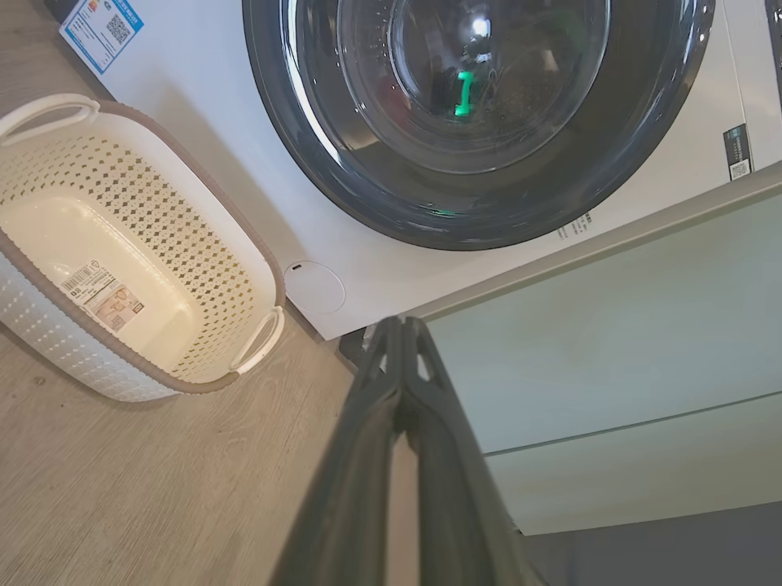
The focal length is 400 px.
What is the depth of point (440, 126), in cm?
51.4
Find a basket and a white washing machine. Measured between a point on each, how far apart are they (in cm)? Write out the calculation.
Basket: pixel (109, 255), depth: about 50.2 cm
White washing machine: pixel (432, 137), depth: about 51.9 cm
Difference across the image: about 44.1 cm
Depth difference = 51.9 - 50.2 = 1.7 cm
Total distance = sqrt(difference across the image^2 + depth difference^2) = sqrt(44.1^2 + 1.7^2) = 44.1 cm
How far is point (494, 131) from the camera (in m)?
0.502
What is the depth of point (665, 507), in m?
0.948
